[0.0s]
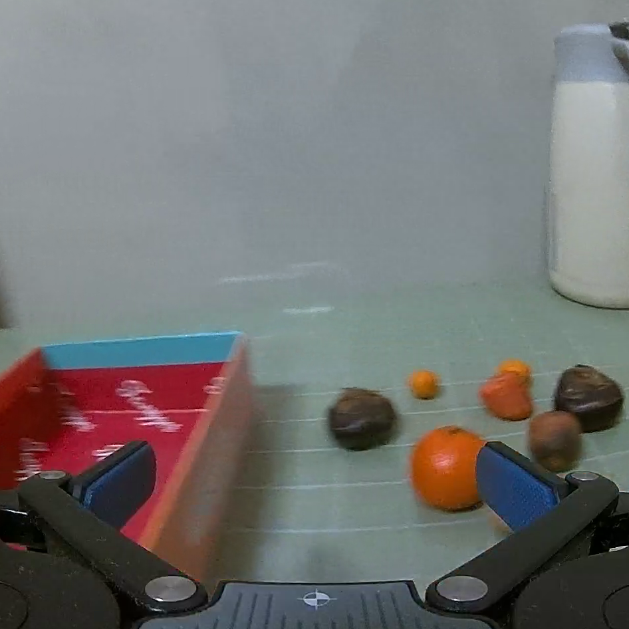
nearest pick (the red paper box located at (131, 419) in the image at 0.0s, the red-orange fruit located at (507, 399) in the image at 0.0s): red-orange fruit
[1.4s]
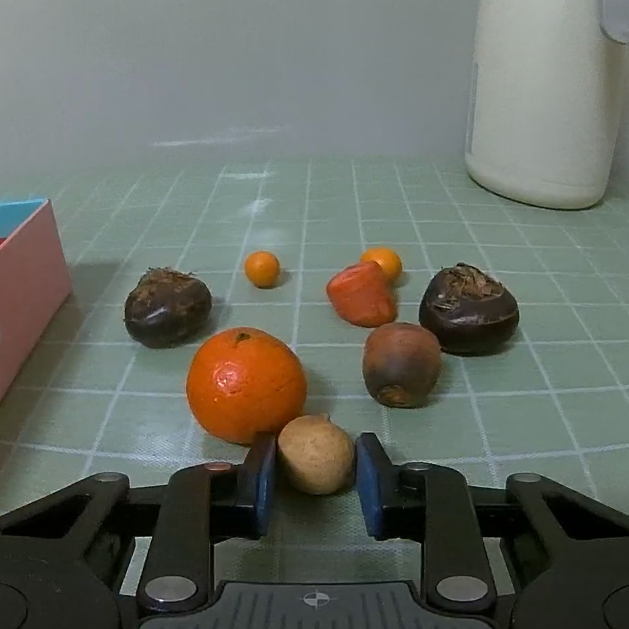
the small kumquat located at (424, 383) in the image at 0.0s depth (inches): 12.5
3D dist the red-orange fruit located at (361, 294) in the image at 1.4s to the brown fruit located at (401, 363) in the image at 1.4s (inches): 2.4
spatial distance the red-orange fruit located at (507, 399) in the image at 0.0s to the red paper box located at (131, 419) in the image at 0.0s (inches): 9.9
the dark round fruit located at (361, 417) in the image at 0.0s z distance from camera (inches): 10.8
